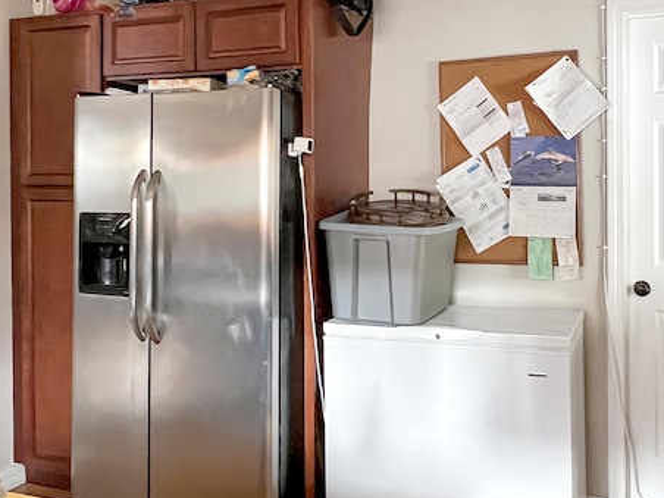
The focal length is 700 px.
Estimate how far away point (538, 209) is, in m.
2.857
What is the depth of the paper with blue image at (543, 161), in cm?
285.2
